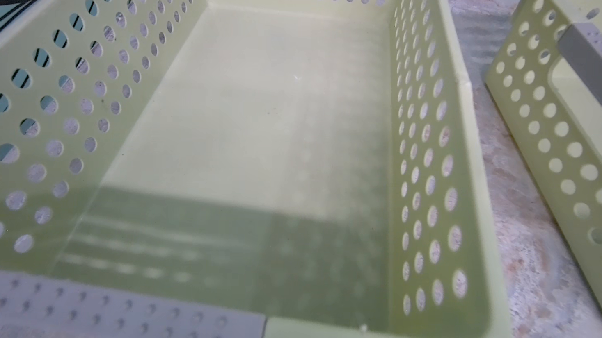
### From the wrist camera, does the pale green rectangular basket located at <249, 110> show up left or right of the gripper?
Left

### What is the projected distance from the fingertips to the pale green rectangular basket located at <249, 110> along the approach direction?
15 cm

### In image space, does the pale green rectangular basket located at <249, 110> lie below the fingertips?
No

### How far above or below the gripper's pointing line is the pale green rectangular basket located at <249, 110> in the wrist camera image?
Up 3 cm

